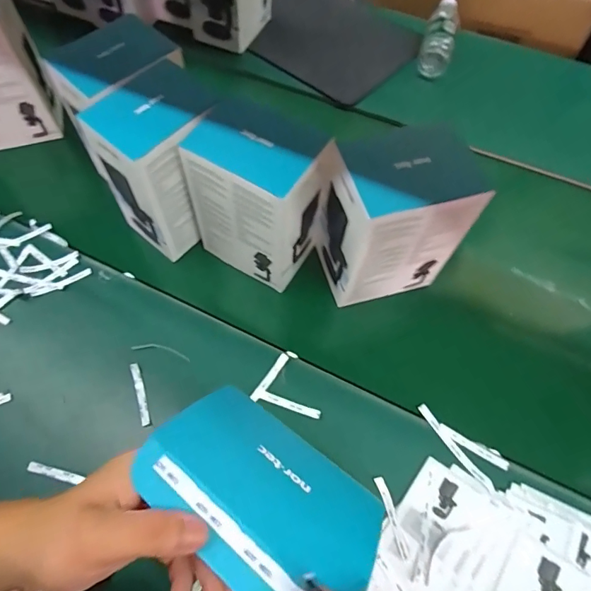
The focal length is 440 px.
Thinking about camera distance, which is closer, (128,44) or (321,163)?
(321,163)

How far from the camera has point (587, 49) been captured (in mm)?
969

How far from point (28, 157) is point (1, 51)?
0.415 meters

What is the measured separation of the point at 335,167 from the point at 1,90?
57.9cm

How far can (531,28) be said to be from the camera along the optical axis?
0.989m

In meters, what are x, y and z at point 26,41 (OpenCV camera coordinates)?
(-0.460, -0.434, 0.691)

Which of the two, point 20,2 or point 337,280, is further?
point 20,2

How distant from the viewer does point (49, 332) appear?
24.56 inches

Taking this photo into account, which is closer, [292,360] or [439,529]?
[439,529]

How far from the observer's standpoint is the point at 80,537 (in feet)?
0.729

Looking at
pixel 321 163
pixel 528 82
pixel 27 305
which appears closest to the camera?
pixel 321 163

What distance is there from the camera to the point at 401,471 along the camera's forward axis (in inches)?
22.36

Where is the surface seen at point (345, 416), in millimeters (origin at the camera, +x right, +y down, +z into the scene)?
(63, 156, 590)

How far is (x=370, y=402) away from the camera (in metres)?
0.601

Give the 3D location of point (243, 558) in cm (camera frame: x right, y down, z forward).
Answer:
(-2.8, 13.8, 24.0)

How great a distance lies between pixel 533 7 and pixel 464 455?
3.143 feet

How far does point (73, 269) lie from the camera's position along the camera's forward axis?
0.662 metres

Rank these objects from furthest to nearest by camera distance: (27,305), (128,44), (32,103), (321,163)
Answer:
(32,103), (27,305), (128,44), (321,163)

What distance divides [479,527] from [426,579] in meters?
0.082

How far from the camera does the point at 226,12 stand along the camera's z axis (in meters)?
0.834

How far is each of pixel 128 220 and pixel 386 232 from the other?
16.36 inches

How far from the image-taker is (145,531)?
0.742 feet

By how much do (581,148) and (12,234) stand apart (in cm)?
114.0
